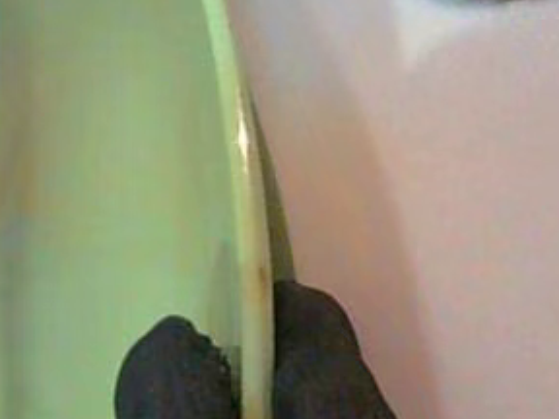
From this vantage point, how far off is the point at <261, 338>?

0.081 metres

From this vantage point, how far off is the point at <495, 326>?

0.093 metres

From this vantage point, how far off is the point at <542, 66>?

0.095 metres

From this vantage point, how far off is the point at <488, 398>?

0.093 metres

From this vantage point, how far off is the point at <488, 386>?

0.093 metres

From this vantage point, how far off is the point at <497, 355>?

0.093 metres

